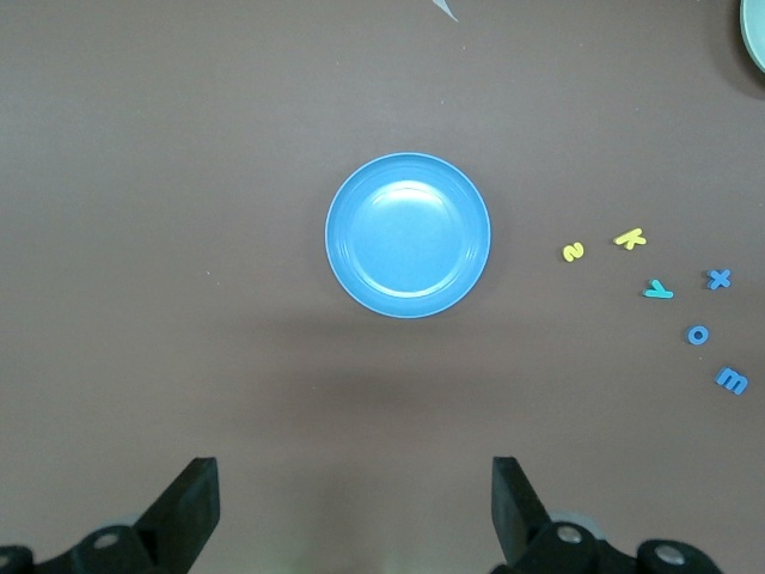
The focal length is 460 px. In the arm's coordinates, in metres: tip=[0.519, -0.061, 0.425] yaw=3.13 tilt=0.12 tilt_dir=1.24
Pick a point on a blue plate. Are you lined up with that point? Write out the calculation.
Blue plate: at (408, 238)
Going straight down, the gripper lands at: (390, 274)
Gap right in the image: about 0.022 m
Gap up in the image: about 0.043 m
Image right, in the arm's axes = (cos(yaw), sin(yaw)) = (cos(3.13), sin(3.13)) = (-1.000, 0.012)
Image up, in the arm's axes = (-sin(yaw), cos(yaw)) = (-0.012, -1.000)
Move = gap right * image right + gap up * image up = 0.022 * (-1.000, 0.012) + 0.043 * (-0.012, -1.000) = (-0.023, -0.043) m
Target = tip + move = (0.519, -0.061) + (-0.023, -0.043) = (0.496, -0.104) m
Distance to move = sqrt((-0.023)^2 + (-0.043)^2) = 0.049 m
Lined up (within 0.02 m)? 0.049 >= 0.02, so no
